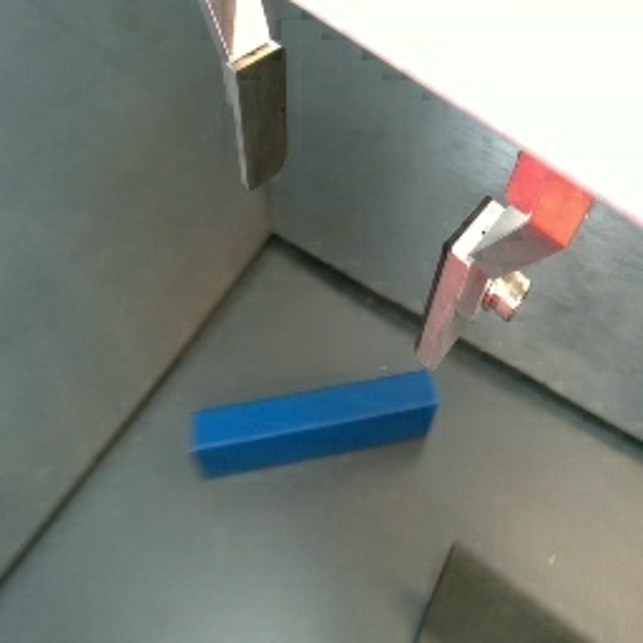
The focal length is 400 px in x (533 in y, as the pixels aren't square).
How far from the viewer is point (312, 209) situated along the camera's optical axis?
33.5cm

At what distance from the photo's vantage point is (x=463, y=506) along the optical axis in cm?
24.2

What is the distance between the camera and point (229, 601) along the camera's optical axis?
0.219 m

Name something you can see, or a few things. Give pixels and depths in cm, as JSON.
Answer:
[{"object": "blue bar", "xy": [315, 425], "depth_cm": 23.5}]

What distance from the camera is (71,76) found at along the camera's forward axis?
256 millimetres

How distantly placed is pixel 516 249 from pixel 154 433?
0.244 meters

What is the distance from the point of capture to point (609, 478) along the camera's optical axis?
249 mm

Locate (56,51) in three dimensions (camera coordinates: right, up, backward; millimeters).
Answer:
(-167, 132, -252)

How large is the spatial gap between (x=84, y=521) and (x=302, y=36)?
0.321 metres

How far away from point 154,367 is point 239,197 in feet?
0.419

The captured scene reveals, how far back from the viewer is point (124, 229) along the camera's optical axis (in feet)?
0.891

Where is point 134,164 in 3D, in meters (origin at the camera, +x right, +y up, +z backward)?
(-0.128, 0.085, -0.279)

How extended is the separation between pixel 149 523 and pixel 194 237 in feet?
0.514

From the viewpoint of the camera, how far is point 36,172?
0.241 metres

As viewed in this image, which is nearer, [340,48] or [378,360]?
[378,360]

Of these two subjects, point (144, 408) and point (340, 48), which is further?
point (340, 48)

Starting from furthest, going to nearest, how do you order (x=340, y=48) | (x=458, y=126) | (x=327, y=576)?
(x=340, y=48), (x=458, y=126), (x=327, y=576)

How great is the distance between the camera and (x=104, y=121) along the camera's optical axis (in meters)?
0.267
